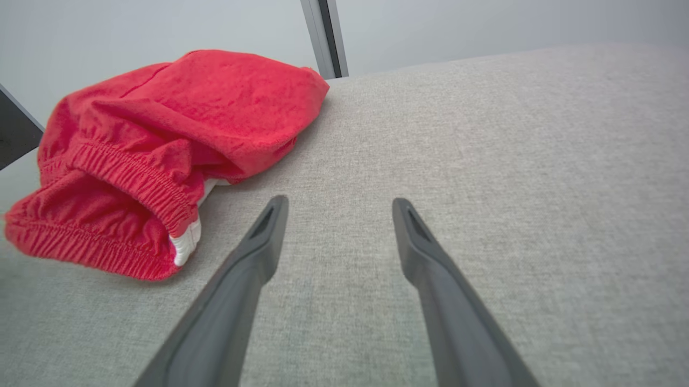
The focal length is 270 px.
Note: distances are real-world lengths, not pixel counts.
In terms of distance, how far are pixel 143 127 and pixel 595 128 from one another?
0.296 metres

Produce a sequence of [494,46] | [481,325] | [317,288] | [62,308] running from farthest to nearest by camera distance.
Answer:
[494,46] → [62,308] → [317,288] → [481,325]

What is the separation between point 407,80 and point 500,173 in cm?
18.2

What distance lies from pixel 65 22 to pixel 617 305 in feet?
3.453

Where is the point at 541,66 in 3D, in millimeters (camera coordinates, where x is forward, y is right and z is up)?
(265, 204, 128)

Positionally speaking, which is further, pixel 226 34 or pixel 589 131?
pixel 226 34

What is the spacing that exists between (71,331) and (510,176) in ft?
0.919

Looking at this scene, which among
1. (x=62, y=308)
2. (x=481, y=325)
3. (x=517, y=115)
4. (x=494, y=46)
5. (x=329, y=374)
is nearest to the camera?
(x=481, y=325)

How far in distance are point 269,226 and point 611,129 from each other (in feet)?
0.765

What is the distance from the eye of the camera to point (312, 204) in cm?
17.6

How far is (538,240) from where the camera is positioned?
130 mm

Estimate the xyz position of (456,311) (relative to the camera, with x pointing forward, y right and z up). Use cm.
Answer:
(6.4, 2.8, -3.0)

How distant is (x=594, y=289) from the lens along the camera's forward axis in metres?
0.109

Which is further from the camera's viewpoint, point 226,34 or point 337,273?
point 226,34

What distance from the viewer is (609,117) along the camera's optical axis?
0.604ft

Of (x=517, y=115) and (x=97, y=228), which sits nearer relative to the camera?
(x=97, y=228)

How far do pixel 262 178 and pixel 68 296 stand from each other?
14.9 centimetres

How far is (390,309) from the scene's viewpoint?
0.399 ft

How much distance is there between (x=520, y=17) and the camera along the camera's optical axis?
528 millimetres

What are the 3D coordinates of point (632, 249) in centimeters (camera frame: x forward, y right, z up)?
(11.7, 13.5, -2.8)

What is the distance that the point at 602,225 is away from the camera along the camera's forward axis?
5.04 inches

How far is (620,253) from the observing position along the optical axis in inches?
4.59

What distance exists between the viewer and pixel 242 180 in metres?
0.207
